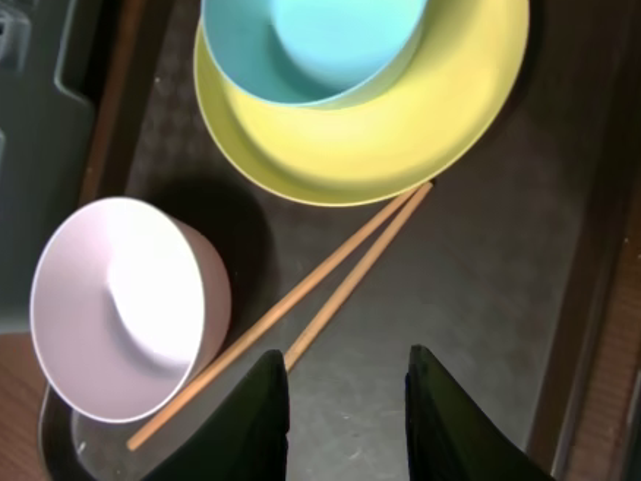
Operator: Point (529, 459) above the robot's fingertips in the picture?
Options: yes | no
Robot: no
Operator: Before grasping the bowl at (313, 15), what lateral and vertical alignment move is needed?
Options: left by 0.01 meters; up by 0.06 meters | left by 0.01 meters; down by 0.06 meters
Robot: left by 0.01 meters; up by 0.06 meters
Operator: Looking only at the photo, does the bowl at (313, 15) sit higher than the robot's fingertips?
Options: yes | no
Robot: yes
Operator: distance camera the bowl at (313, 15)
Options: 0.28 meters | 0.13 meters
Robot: 0.28 meters
